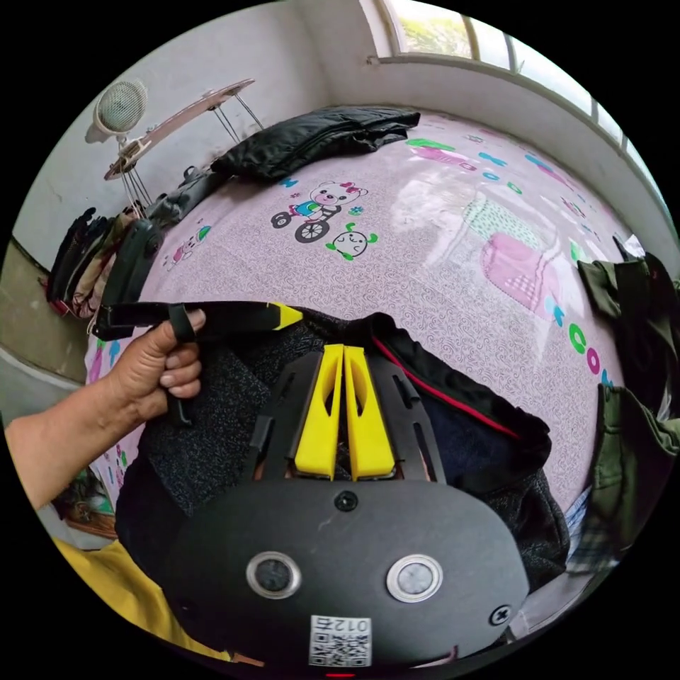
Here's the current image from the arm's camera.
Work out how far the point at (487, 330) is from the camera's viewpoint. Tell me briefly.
About 0.162 m.
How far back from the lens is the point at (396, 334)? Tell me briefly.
About 0.161 m.
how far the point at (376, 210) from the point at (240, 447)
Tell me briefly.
Best guess: 0.325 m.
